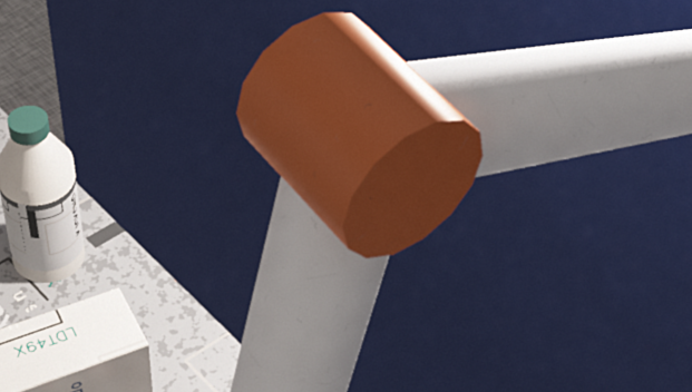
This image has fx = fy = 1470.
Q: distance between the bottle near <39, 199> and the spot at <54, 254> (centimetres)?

~6.6 centimetres

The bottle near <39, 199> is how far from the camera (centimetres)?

~113.0 centimetres

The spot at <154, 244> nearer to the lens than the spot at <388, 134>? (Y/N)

N

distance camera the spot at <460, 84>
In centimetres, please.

~46.4 centimetres

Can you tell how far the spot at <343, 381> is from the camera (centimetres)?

~51.0 centimetres

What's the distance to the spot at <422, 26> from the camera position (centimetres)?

~122.0 centimetres

